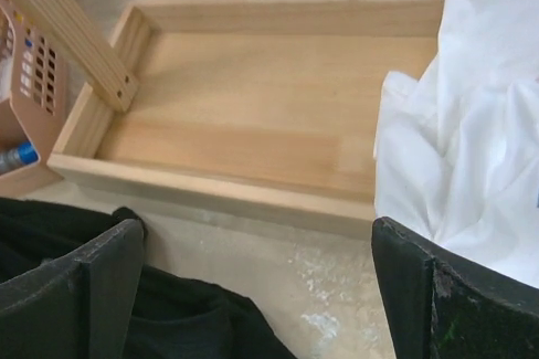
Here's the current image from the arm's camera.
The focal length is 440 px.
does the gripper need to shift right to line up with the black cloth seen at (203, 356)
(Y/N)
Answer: N.
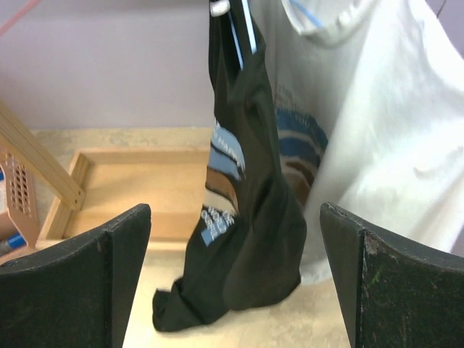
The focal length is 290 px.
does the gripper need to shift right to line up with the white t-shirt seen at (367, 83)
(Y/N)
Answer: Y.
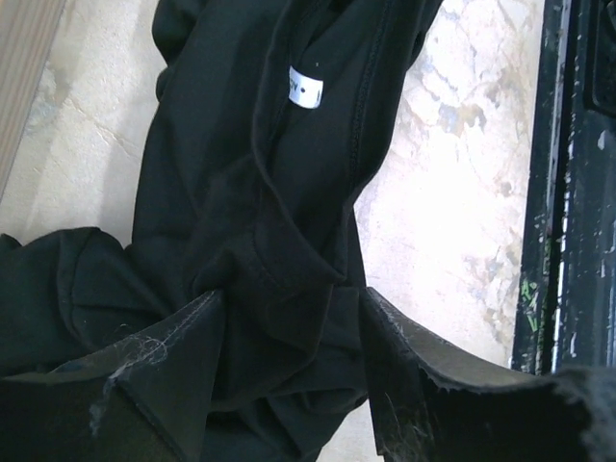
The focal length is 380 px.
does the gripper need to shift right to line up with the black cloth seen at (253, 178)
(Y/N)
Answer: N.
